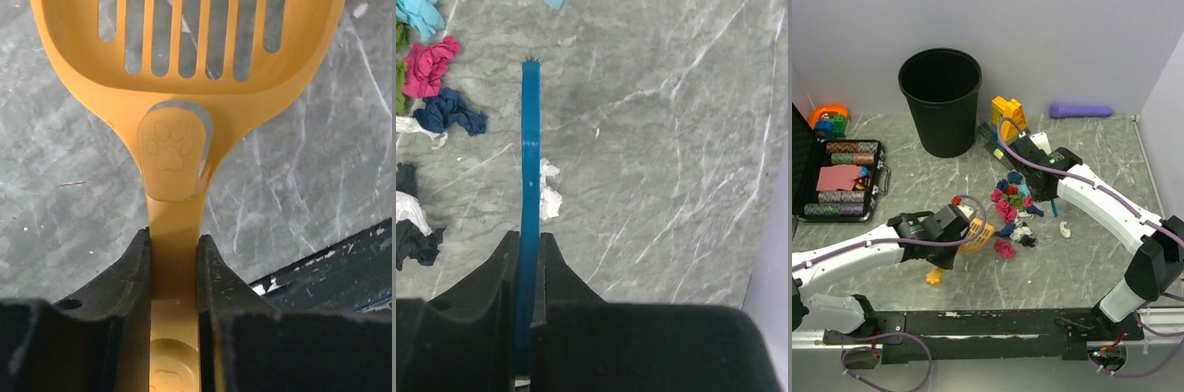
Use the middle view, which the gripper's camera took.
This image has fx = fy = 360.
How distant is the point at (775, 127) from the point at (472, 123)? Use m. A rough figure will do. Roughly 0.35 metres
Would the point at (775, 127) be more than 0.2 metres from the camera in this shot? (yes/no) Yes
Depth of the point at (518, 203) from the viewer? Use m. A rough figure will do. Roughly 0.32 metres
Which is farther away in this picture, the point at (761, 32) or the point at (472, 123)? The point at (761, 32)
Going by depth from the camera, is the point at (493, 98) the nearer one relative to the point at (689, 270)? (yes/no) Yes
Is the gap between the camera and the point at (684, 23) smaller than 0.7 metres? (yes/no) Yes
In the actual world, the point at (689, 270) is how far from the point at (493, 98)? Use m. A rough figure will do. Roughly 0.31 metres
